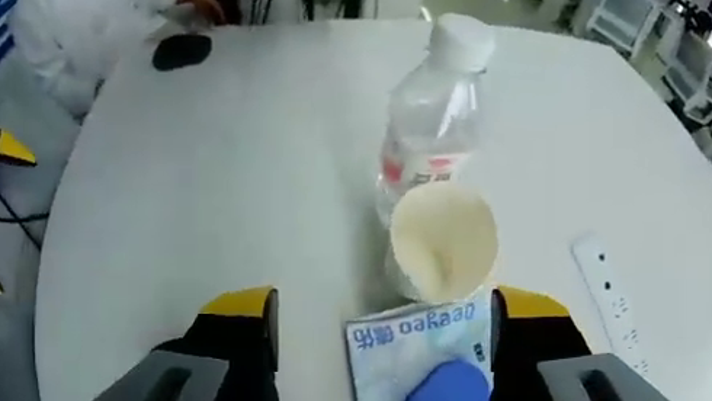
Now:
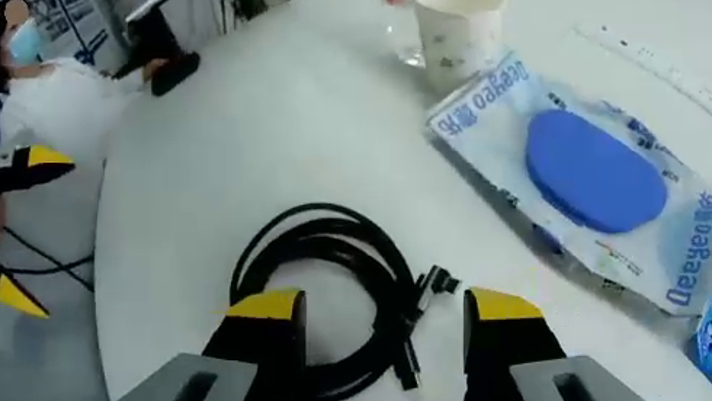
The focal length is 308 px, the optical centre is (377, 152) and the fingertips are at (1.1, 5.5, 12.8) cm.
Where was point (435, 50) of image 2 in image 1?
[395, 254]
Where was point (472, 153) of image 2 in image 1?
[364, 376]
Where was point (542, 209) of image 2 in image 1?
out of view
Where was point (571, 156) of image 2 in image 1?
out of view
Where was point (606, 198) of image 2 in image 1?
out of view
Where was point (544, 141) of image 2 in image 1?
[431, 393]
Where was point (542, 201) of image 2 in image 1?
out of view
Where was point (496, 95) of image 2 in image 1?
[426, 327]
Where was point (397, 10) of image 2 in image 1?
[387, 189]
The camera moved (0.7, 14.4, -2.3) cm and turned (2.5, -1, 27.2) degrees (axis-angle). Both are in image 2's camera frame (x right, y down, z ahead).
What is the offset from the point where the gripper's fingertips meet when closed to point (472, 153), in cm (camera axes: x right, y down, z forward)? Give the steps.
Same point in image 1: (364, 376)
Lens distortion: too large to triangulate
Depth ≈ 18.5 cm
Right of the camera ≈ 5.9 cm
Down from the camera ≈ 0.0 cm
Offset = (right, down, depth) - fingertips = (5.9, 0.0, 18.5) - (1.1, 5.5, 12.8) = (4.8, -5.5, 5.7) cm
Between the fingers? no
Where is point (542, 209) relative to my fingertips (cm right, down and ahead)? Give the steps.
Same point in image 1: out of view, so can't triangulate
Depth ≈ 14.7 cm
Right of the camera ≈ 8.9 cm
Down from the camera ≈ 3.1 cm
Offset = (right, down, depth) - fingertips = (8.9, 3.1, 14.7) - (1.1, 5.5, 12.8) = (7.8, -2.4, 1.9) cm
Between the fingers? no
